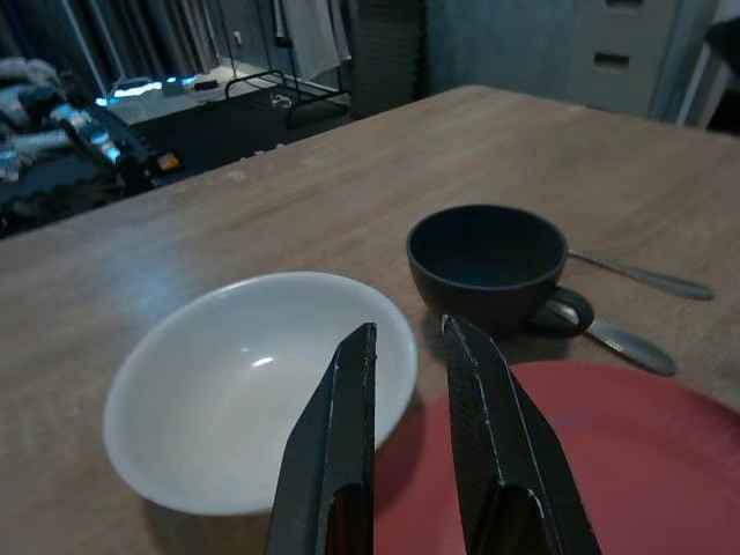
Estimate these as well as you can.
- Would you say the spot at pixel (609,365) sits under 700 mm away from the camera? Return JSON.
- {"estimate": true}
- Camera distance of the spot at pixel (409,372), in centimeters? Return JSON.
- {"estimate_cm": 23.7}
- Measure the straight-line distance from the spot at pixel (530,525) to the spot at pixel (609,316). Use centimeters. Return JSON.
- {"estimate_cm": 29.9}
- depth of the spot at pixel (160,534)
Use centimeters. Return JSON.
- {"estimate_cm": 21.8}
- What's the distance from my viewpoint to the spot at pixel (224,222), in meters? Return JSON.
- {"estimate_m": 0.478}
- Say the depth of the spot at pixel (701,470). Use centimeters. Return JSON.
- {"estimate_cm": 22.4}
